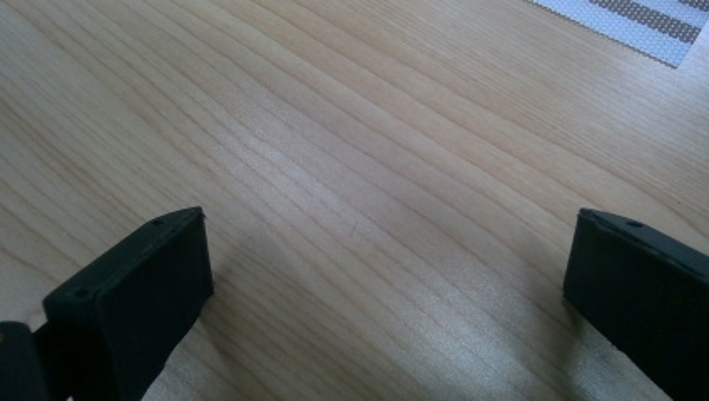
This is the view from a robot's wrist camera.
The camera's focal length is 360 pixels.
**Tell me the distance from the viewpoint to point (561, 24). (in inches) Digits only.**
5.6

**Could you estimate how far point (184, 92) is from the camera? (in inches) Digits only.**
5.0

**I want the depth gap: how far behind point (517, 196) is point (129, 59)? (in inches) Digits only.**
1.0

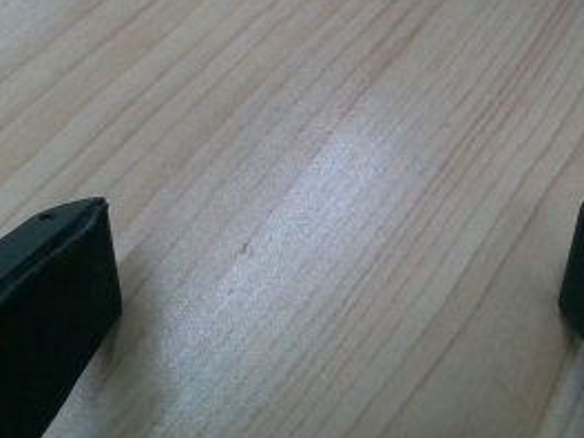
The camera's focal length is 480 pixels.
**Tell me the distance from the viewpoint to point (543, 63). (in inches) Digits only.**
4.9

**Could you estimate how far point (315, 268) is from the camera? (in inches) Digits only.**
4.0

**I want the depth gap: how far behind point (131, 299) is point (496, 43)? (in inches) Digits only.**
1.1

